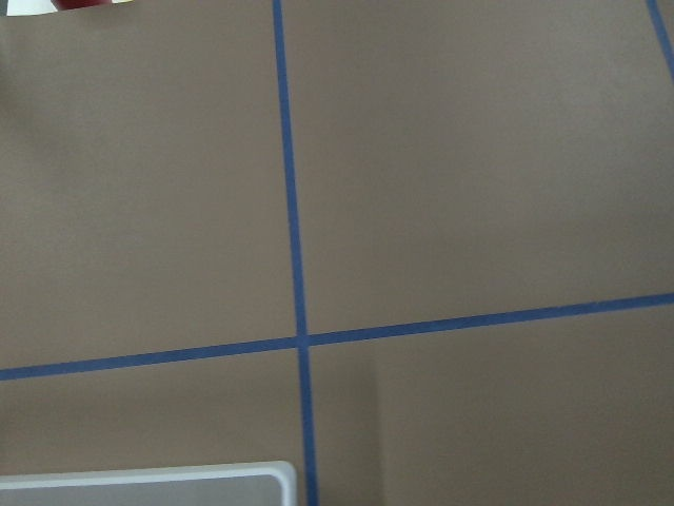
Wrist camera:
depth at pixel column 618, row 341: 0.428 meters
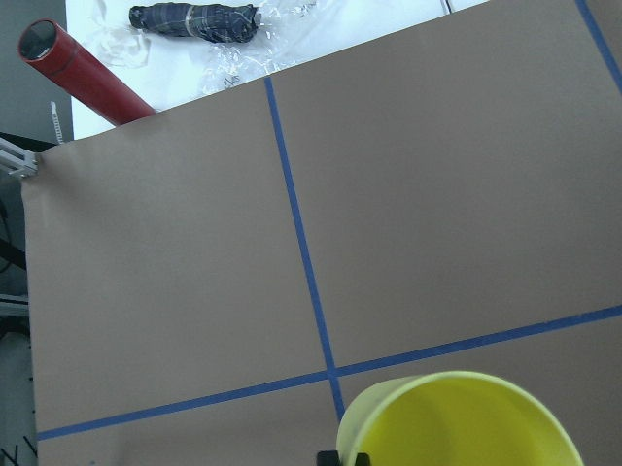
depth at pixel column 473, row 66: 0.552 meters
